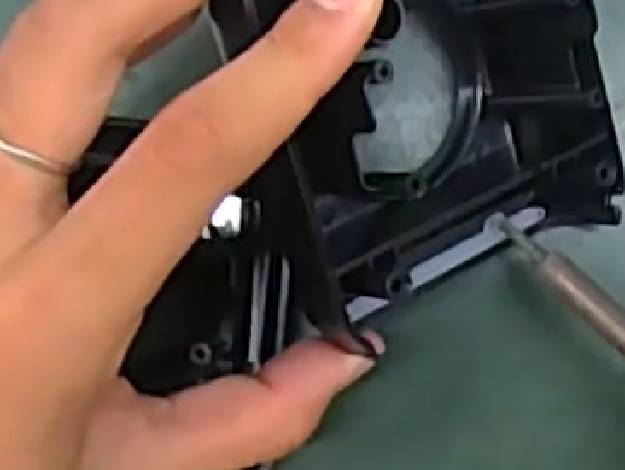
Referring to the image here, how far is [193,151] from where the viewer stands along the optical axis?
0.20 m

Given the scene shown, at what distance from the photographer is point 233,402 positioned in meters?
0.25

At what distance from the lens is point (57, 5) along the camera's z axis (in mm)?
208

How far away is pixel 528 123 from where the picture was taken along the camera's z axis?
0.30 metres

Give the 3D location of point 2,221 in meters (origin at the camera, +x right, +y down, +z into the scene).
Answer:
(-0.055, -0.002, 0.210)

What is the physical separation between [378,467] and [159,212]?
5.21 inches

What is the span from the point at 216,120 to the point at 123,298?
3.5 cm

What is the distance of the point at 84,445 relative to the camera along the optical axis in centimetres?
22.9

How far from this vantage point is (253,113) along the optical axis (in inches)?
8.17

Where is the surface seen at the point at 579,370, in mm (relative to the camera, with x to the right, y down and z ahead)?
(70, 35, 307)

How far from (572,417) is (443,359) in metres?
0.04

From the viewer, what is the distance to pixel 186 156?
20.4cm

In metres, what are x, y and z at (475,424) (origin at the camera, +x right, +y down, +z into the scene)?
(0.043, 0.051, 0.311)

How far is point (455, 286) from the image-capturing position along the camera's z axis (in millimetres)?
310

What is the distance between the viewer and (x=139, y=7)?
0.21m
